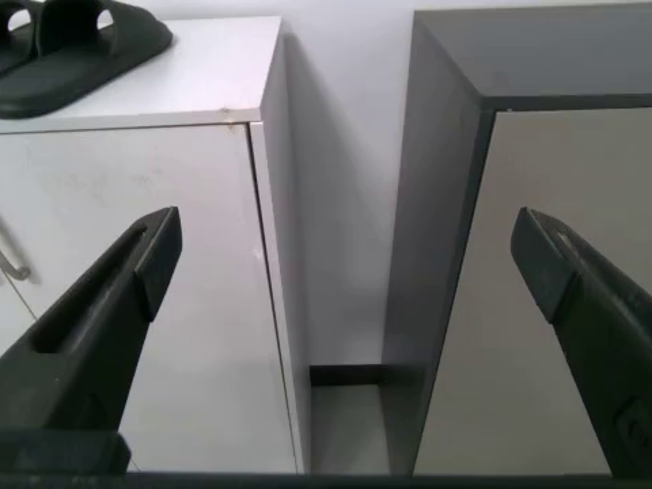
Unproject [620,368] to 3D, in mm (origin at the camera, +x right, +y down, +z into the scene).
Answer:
(55, 23, 83)

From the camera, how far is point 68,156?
0.402 m

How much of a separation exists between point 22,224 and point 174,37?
27.7cm

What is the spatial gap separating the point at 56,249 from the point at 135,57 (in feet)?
0.734

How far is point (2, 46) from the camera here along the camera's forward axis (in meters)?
0.447

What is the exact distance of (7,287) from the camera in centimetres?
52.8

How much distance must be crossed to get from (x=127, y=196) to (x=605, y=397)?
0.433 metres

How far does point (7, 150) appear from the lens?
15.56 inches

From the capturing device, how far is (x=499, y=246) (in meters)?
0.489

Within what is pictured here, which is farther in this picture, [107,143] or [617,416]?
[107,143]

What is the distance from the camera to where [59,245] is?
478 mm

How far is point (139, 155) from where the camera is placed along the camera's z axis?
40.1 centimetres

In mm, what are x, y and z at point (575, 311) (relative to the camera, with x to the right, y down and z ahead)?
(56, 15, 100)

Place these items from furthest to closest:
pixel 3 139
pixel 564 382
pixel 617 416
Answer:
1. pixel 564 382
2. pixel 3 139
3. pixel 617 416

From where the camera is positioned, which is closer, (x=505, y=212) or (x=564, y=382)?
(x=505, y=212)

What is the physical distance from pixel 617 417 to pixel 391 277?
0.788 m

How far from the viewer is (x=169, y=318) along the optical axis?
56.7 centimetres
